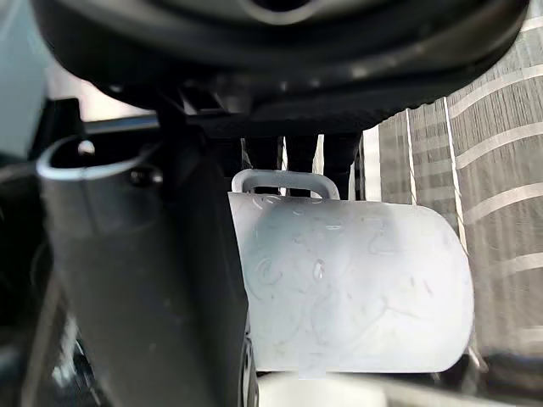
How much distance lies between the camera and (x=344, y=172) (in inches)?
5.19

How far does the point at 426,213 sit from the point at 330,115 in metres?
0.065

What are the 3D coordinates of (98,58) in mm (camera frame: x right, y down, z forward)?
(-32, -27, 47)

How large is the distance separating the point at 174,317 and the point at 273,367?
0.049 meters

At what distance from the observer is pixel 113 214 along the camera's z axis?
4.1 centimetres

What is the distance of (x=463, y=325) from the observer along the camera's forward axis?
85 mm

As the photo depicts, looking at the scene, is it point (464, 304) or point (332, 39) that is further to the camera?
point (464, 304)

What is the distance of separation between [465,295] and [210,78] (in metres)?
0.102

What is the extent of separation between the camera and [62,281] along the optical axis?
0.044 metres

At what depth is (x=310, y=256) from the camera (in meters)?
0.088

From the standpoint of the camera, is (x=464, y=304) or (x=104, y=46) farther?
(x=464, y=304)

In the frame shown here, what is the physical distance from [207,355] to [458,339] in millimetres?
81

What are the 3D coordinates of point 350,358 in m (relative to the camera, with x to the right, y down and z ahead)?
(0.024, 0.048, 0.083)

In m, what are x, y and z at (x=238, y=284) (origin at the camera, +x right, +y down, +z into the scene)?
(-0.010, 0.021, 0.070)

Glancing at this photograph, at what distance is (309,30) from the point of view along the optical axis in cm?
4.3

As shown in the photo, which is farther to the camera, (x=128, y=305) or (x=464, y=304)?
(x=464, y=304)

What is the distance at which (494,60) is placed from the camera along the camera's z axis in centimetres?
5.0

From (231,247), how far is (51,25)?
0.054m

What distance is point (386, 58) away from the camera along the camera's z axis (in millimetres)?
46

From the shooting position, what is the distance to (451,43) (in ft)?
0.144
